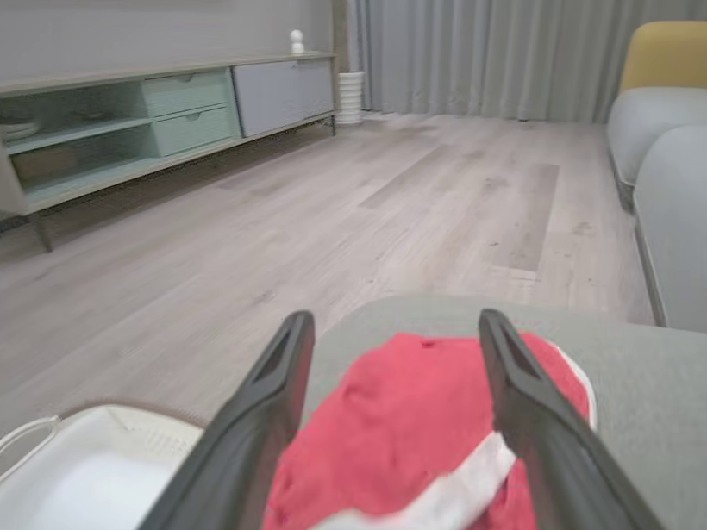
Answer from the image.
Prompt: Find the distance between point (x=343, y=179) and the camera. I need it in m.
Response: 2.05

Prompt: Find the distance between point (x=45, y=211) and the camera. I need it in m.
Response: 1.83

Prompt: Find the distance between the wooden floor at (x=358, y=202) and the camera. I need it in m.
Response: 1.75

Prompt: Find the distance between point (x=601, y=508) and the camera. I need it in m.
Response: 0.05

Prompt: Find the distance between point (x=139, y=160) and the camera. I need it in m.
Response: 1.80

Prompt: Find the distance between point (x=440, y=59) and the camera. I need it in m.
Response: 3.50

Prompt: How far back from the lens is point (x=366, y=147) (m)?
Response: 2.63

